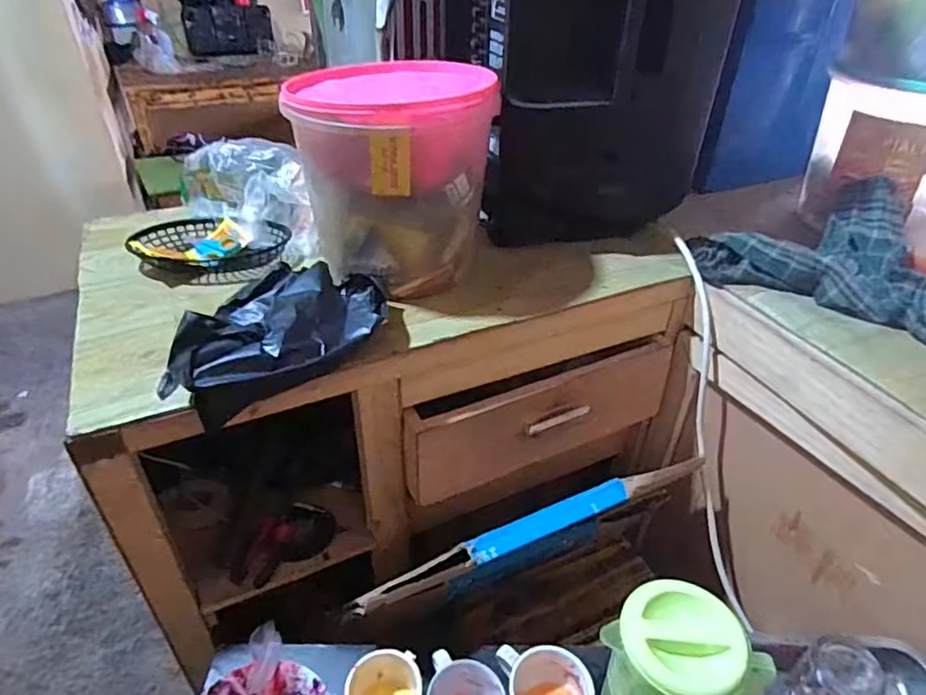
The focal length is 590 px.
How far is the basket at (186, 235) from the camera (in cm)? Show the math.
Edges: (124, 243), (287, 243)
True span ≈ 23.9 cm
Span in pixels = 287 - 124 = 163 px
Distance = focal length * true span / span in pixels = 590 * 23.9 / 163 = 86.5 cm
